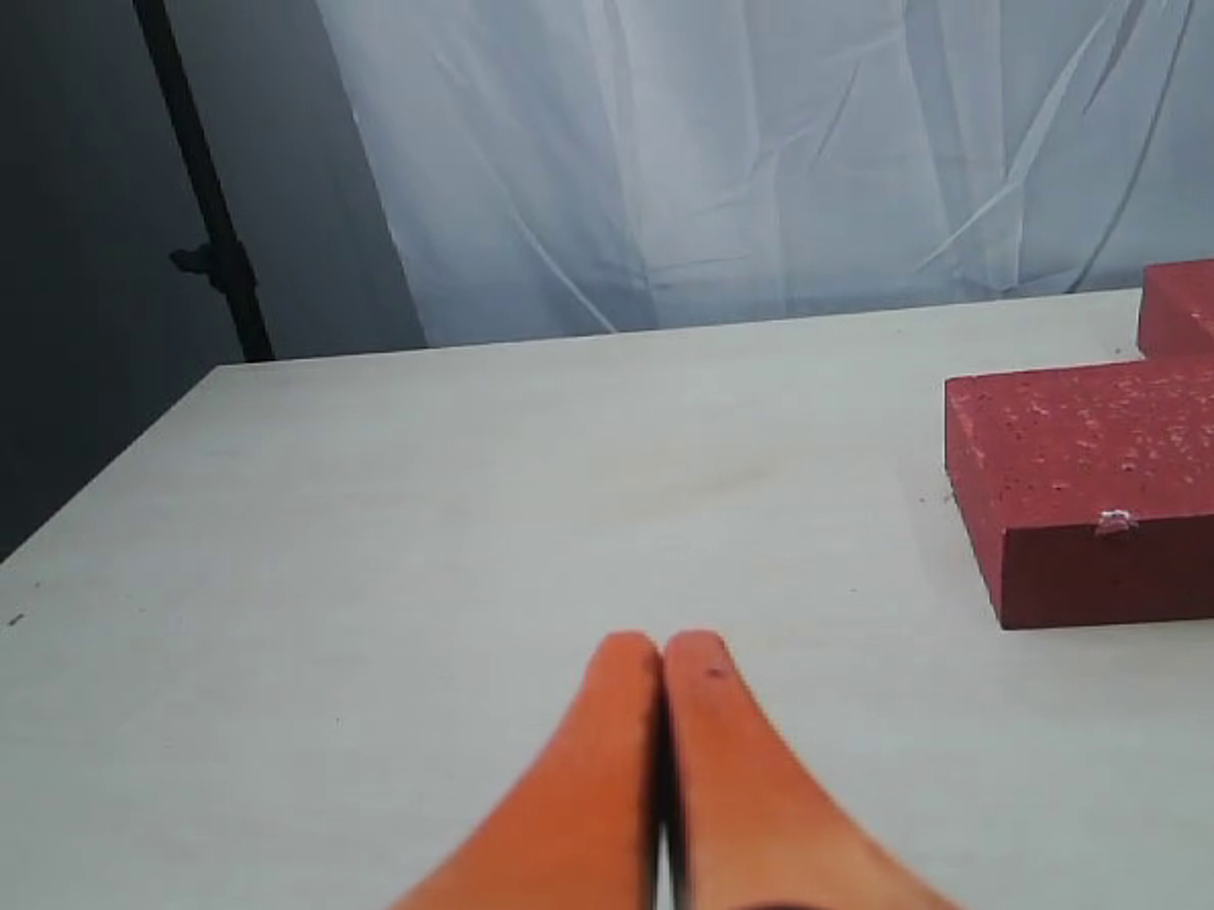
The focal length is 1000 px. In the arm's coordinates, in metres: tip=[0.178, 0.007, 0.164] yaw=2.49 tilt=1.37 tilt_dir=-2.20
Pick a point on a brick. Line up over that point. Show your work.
Brick: at (1131, 490)
Spot straight below the gripper: below the picture
Offset right in the picture ≈ 0.167 m
Offset up in the picture ≈ 0.227 m
Picture right, in the arm's axes = (cos(yaw), sin(yaw)) = (cos(2.49), sin(2.49)) = (-0.795, 0.606)
Picture up, in the arm's axes = (-sin(yaw), cos(yaw)) = (-0.606, -0.795)
Move = offset right * picture right + offset up * picture up = 0.167 * (-0.795, 0.606) + 0.227 * (-0.606, -0.795) = (-0.270, -0.079) m
New position = tip + move = (0.178, 0.007) + (-0.270, -0.079) = (-0.092, -0.072) m
Distance to move = sqrt((-0.270)^2 + (-0.079)^2) = 0.281 m
Lined up before the move (within 0.02 m)? 0.281 >= 0.02, so no
